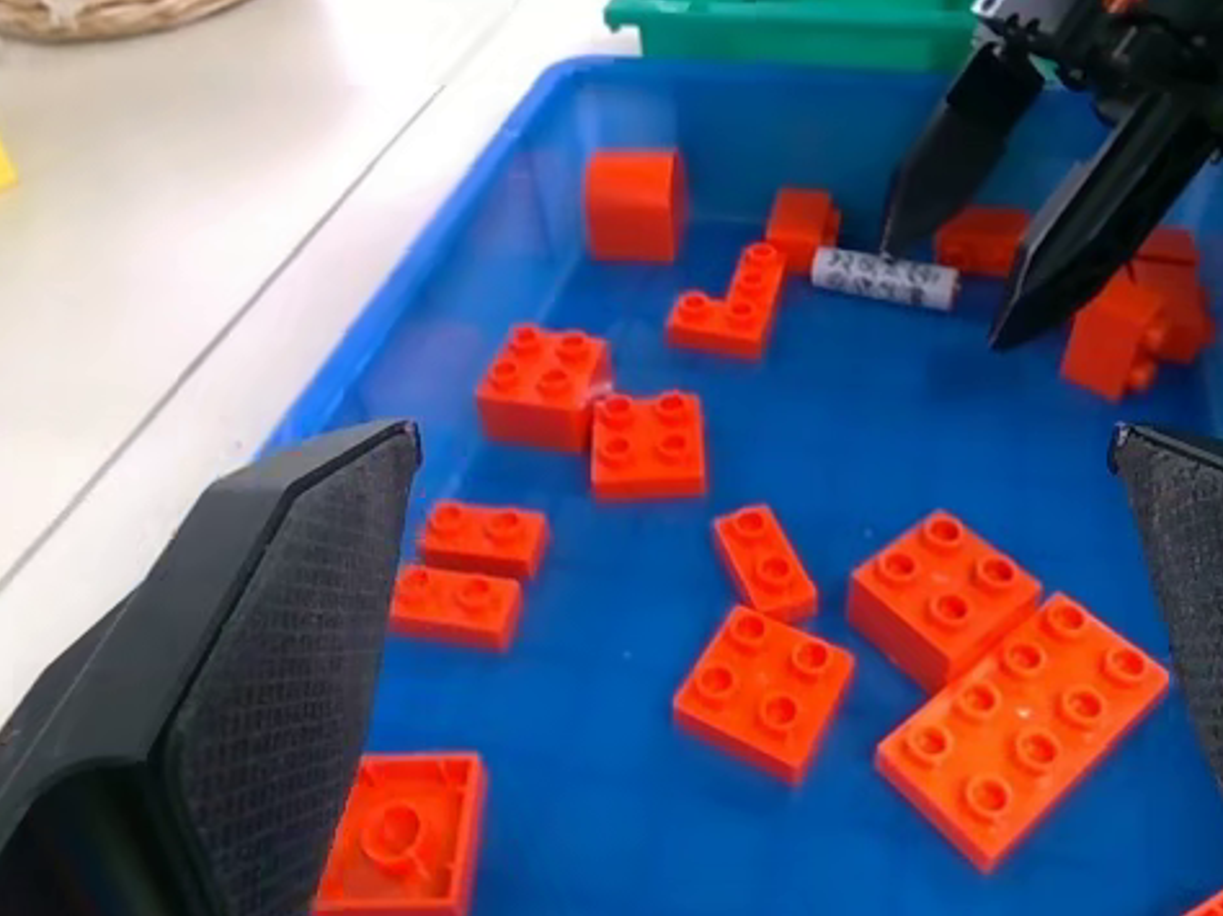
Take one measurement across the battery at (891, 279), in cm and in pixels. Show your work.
Actual size ≈ 4.5 cm
Opposite edges: (814, 266), (959, 291)
Size in pixels = √((959 - 814)² + (291 - 266)²) = 147 px
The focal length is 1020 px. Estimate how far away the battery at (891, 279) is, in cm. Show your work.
Depth = focal length × actual size / size in pixels = 1020 × 4.5 / 147 = 31.2 cm
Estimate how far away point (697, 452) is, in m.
0.270
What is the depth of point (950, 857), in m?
0.196
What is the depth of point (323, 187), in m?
0.413
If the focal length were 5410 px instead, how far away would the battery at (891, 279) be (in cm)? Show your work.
Depth = focal length × actual size / size in pixels = 5410 × 4.5 / 147 = 165.6 cm
